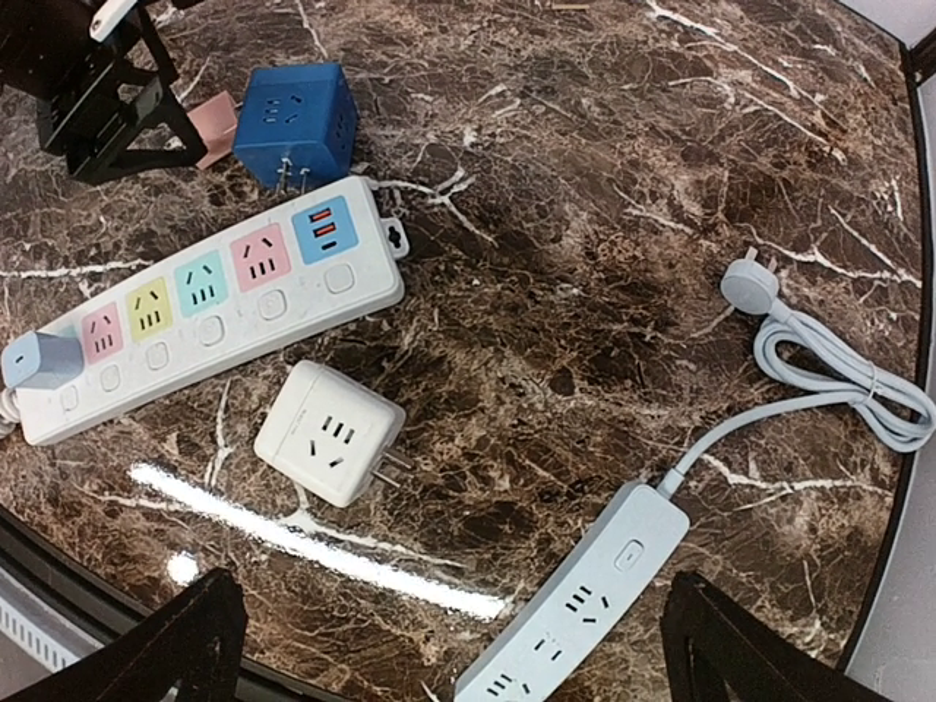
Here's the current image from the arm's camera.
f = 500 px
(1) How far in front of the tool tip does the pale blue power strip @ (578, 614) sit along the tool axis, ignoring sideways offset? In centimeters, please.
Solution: 9.9 centimeters more.
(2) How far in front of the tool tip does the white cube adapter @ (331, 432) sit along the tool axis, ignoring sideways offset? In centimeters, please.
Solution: 13.3 centimeters more.
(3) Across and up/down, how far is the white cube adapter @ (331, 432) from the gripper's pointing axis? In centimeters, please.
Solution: The gripper should go 6.0 centimeters left and 4.9 centimeters down.
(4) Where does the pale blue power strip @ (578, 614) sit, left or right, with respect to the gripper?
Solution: Right for the pale blue power strip @ (578, 614).
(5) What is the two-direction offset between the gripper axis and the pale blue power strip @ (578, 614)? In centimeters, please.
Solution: Shift 6.9 centimeters right and 15.3 centimeters down.
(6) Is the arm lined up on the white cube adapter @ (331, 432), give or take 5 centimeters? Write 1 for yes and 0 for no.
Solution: 0
